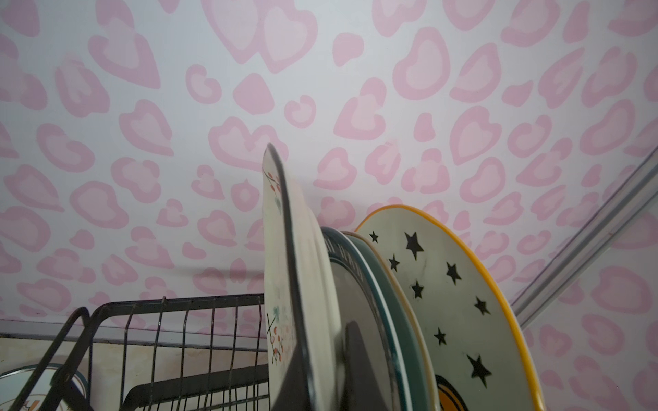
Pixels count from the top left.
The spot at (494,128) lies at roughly 32.3 centimetres from the camera.
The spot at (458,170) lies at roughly 34.8 centimetres from the camera.
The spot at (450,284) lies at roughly 15.4 centimetres from the camera.
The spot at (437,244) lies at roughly 16.1 centimetres from the camera.
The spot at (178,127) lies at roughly 29.0 centimetres from the camera.
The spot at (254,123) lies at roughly 29.5 centimetres from the camera.
